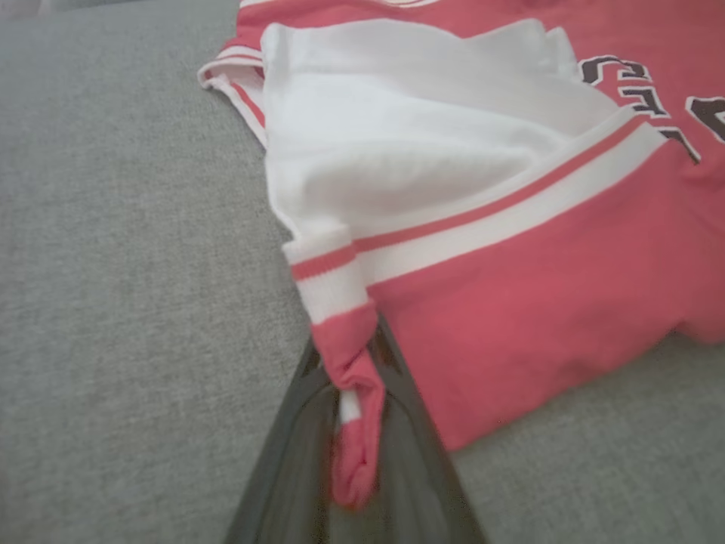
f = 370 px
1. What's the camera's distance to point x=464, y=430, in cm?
It's 8.7 cm away.
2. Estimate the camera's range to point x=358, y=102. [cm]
Looks like 12.7 cm.
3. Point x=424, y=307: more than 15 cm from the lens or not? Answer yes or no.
no
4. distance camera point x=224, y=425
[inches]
It's about 3.4 in away.
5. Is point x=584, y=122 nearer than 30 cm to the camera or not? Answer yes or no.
yes
